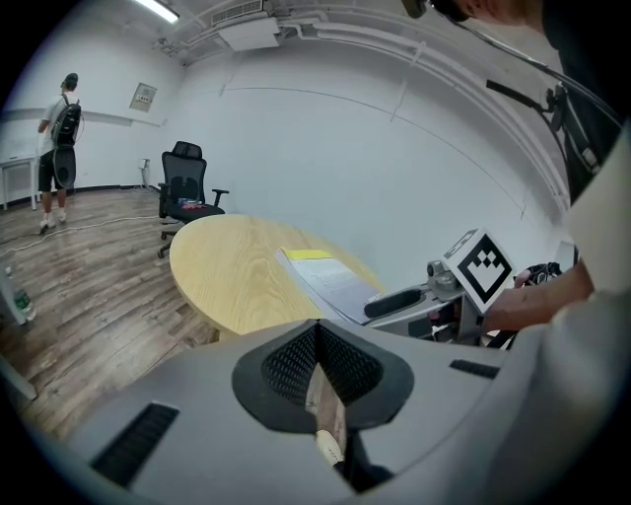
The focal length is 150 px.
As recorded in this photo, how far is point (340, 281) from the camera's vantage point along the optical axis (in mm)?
323

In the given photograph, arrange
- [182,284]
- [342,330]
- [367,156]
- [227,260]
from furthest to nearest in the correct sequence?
[367,156] > [227,260] > [182,284] > [342,330]

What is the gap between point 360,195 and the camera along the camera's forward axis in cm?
158.3

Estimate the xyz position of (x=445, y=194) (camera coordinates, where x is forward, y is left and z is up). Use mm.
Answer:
(1372, -1525, 656)

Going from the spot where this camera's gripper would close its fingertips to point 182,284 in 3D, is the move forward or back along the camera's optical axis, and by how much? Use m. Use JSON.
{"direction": "forward", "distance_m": 0.060}

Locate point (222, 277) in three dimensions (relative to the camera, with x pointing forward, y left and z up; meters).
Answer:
(0.220, 0.154, -0.045)

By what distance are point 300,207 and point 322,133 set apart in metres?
0.923

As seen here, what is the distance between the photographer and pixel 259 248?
362 millimetres

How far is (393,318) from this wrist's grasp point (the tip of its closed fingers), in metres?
0.099

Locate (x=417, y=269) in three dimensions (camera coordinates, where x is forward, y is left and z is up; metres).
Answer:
(1.670, -1.290, -0.249)

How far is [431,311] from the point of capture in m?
0.135

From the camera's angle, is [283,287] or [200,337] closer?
[283,287]

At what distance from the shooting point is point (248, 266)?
27.6cm

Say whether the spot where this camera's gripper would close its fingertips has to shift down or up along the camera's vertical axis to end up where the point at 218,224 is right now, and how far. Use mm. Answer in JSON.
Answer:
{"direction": "up", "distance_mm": 130}

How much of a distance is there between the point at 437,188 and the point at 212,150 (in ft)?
10.199

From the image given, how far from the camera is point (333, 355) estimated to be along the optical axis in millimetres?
81

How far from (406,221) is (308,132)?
1.555 metres

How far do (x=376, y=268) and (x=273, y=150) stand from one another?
1953mm

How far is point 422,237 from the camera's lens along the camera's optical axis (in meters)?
1.559

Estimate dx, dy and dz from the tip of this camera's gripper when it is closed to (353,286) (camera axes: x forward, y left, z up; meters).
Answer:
(0.212, -0.076, -0.028)

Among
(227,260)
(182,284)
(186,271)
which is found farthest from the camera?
(227,260)

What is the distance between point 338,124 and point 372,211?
1.090 m

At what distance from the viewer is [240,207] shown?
1.899 meters

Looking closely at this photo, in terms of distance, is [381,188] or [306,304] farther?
[381,188]

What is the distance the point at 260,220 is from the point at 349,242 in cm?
132.5

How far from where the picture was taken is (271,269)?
297 millimetres

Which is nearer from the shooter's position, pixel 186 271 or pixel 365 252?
pixel 186 271
